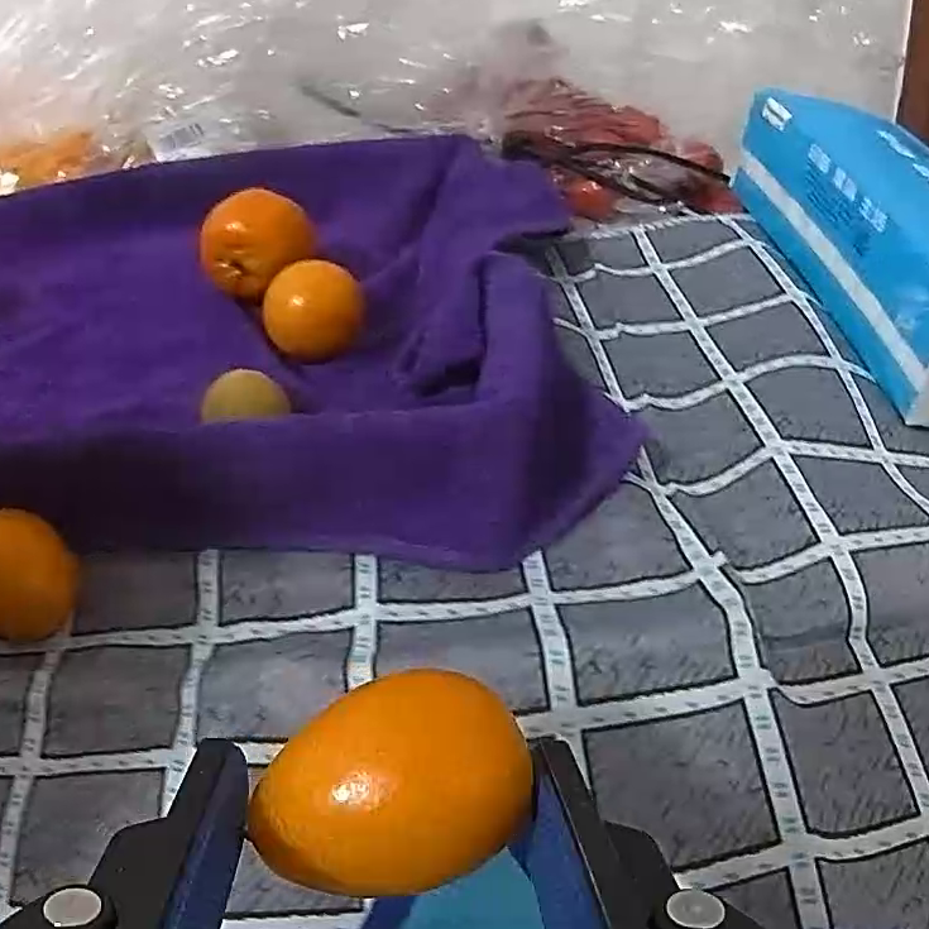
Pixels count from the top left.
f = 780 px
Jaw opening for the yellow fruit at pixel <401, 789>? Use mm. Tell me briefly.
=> About 41 mm across.
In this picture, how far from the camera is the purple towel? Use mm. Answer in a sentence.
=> That's 181 mm.
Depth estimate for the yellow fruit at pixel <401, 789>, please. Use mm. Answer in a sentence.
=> The yellow fruit at pixel <401, 789> sits about 100 mm away.
